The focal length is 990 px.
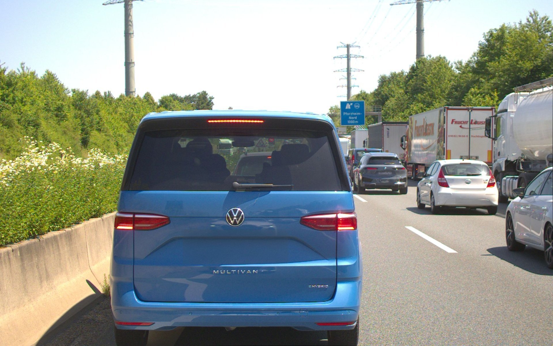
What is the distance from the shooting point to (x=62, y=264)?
29.6 feet

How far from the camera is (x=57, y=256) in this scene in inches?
351

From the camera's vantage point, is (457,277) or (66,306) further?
(457,277)

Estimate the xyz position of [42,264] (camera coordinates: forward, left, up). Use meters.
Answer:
(8.42, 1.98, -0.80)

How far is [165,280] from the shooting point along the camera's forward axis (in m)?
6.97

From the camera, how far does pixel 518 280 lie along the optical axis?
493 inches

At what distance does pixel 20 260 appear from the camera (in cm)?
781

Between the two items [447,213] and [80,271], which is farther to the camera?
[447,213]

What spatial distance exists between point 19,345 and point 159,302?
3.64 feet

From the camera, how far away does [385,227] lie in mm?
21510

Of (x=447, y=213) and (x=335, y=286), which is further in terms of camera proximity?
(x=447, y=213)

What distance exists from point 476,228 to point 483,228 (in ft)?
0.46

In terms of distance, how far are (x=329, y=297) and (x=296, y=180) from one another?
2.82 ft

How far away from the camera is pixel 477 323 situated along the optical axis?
922 cm

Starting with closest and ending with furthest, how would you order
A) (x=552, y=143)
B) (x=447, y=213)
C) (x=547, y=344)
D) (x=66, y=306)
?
1. (x=547, y=344)
2. (x=66, y=306)
3. (x=447, y=213)
4. (x=552, y=143)

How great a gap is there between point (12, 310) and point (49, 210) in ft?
5.15

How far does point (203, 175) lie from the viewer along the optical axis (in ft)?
23.2

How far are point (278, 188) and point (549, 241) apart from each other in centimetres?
797

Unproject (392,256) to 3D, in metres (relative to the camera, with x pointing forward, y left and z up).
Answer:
(15.58, -1.86, -1.36)

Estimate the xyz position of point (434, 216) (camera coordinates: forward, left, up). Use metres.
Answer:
(25.84, -4.18, -1.22)

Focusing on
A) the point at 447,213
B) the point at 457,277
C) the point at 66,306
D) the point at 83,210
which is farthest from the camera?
the point at 447,213

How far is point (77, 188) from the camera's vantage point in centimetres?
1015

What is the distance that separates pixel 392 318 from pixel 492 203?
1703 centimetres
